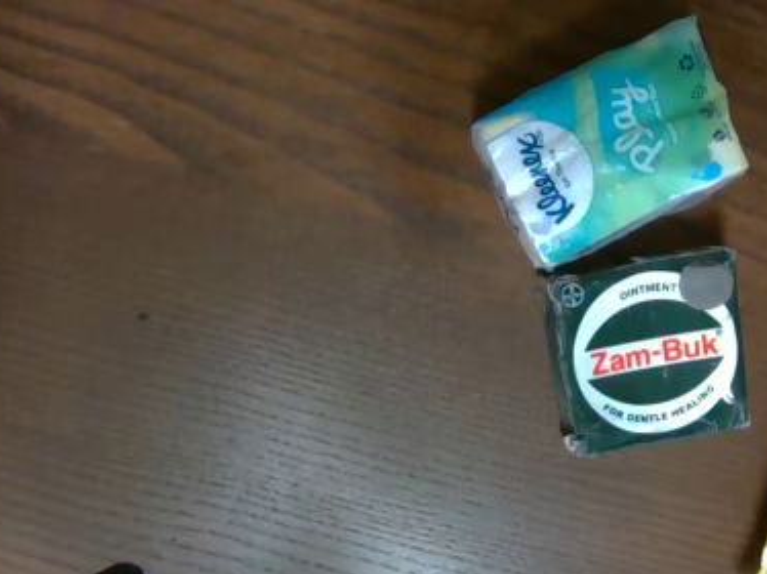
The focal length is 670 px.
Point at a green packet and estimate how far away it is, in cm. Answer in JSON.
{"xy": [610, 146], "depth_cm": 20.3}
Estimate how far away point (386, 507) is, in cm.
25.8
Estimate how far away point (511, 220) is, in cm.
22.2
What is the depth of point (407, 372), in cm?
24.8
